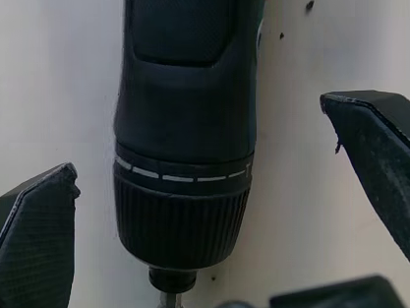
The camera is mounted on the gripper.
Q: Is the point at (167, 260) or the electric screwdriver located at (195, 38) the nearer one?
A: The electric screwdriver located at (195, 38).
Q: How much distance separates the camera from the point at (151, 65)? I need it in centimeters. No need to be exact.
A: Approx. 10 centimeters.
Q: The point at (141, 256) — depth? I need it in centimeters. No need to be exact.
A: Approx. 11 centimeters.
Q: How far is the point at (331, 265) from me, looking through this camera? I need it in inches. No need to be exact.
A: Approx. 6 inches.
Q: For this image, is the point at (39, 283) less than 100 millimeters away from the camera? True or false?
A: True.
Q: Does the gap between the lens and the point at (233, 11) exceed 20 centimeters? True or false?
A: False.
